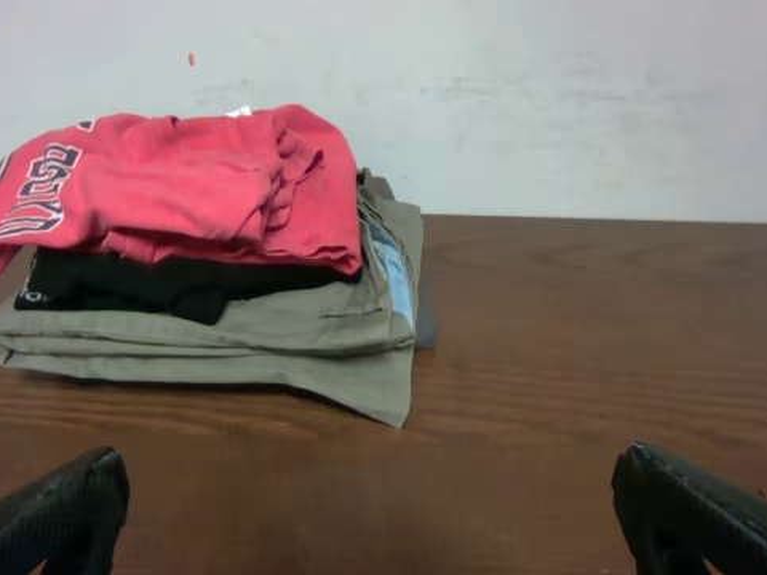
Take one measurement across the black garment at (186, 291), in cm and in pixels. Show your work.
Physical size ≈ 3.8 cm
Opposite edges: (185, 318), (189, 259)
Apparent size = √((189 − 185)² + (318 − 259)²) = 59 px
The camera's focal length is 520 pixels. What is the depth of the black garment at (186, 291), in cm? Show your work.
Depth = focal length × physical size ÷ apparent size = 520 × 3.8 ÷ 59 = 33.5 cm
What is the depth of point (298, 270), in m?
0.367
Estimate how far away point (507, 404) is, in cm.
34.6
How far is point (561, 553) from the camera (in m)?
0.258
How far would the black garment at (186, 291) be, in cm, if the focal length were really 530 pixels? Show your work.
Depth = focal length × physical size ÷ apparent size = 530 × 3.8 ÷ 59 = 34.1 cm
